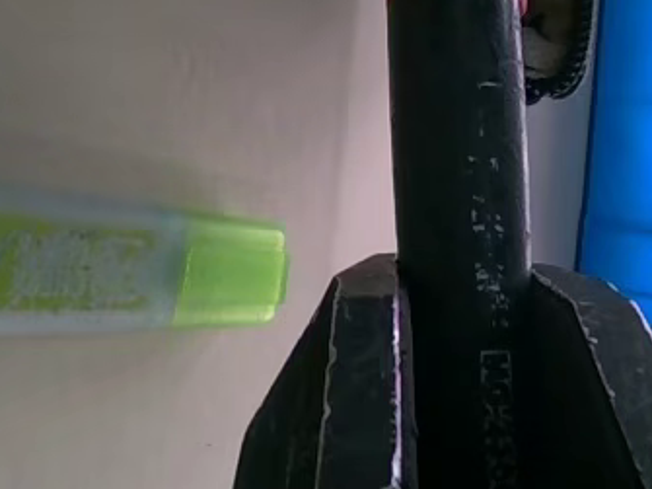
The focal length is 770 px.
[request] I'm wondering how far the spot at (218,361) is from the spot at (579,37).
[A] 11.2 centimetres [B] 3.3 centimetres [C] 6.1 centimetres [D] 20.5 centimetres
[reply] [A] 11.2 centimetres
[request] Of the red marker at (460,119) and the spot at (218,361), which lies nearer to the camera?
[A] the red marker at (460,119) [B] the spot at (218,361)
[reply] [A] the red marker at (460,119)
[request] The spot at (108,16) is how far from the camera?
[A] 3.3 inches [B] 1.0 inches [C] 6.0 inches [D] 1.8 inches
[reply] [C] 6.0 inches
